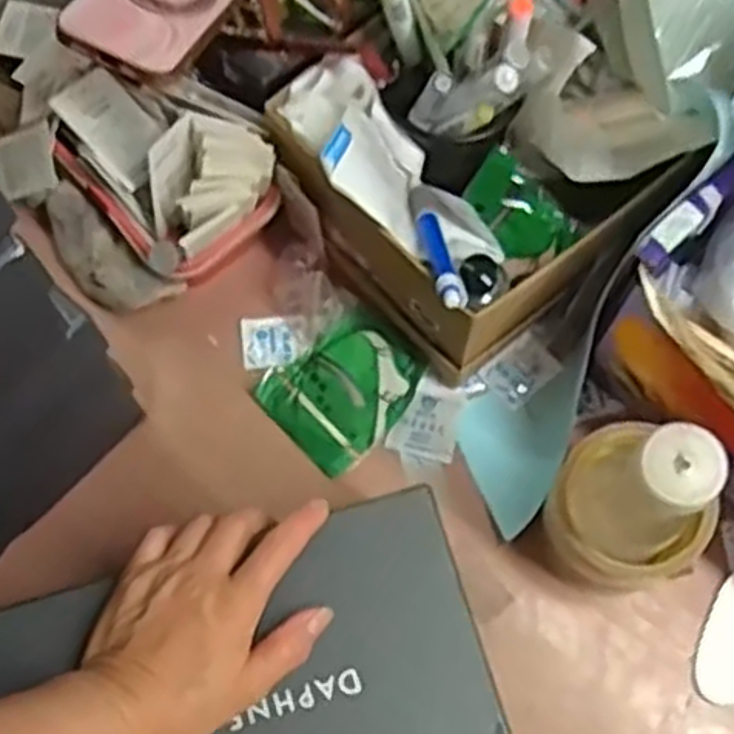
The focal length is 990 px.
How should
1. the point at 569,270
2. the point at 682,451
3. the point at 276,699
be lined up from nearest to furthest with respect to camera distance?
the point at 682,451 < the point at 276,699 < the point at 569,270

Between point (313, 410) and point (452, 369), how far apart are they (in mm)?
93

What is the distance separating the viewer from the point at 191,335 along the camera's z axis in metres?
0.664

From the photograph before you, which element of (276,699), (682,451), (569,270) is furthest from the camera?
(569,270)

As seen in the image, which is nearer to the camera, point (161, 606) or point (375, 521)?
point (161, 606)

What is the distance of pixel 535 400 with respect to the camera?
0.643 meters

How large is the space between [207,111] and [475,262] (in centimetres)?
20.3

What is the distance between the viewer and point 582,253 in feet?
1.930

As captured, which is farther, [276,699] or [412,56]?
[412,56]

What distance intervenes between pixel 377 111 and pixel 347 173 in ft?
0.198

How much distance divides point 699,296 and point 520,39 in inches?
6.88

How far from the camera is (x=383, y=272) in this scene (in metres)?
0.625

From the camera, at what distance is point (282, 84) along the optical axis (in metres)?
0.603

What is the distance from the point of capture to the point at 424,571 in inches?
20.56

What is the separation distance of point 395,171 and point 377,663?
0.289 metres

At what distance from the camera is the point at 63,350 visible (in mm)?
463

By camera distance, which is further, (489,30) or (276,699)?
(489,30)

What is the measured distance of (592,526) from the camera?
54.3 centimetres

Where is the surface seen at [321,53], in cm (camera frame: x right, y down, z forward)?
(-2.7, -18.3, 60.3)

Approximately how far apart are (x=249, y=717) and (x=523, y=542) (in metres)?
0.215

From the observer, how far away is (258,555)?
1.640 feet

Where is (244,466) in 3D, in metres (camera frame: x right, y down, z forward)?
(-0.079, 0.065, 0.636)

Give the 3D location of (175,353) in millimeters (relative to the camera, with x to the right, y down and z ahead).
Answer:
(-129, -8, 663)
